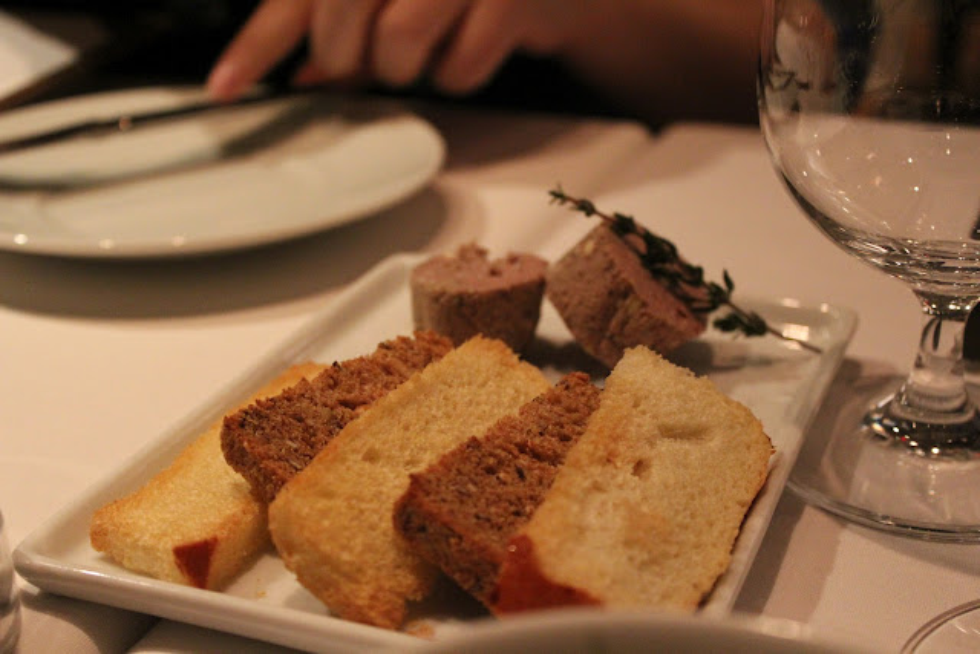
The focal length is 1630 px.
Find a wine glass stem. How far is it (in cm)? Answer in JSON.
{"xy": [937, 365], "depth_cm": 48.8}
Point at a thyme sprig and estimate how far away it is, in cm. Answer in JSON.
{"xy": [680, 273], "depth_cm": 53.1}
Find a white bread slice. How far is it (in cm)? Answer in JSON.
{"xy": [377, 475], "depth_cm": 41.9}
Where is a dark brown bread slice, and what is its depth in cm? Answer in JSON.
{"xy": [493, 486], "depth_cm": 40.9}
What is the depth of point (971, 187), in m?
0.449
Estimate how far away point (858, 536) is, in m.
0.445
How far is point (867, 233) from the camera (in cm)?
45.9
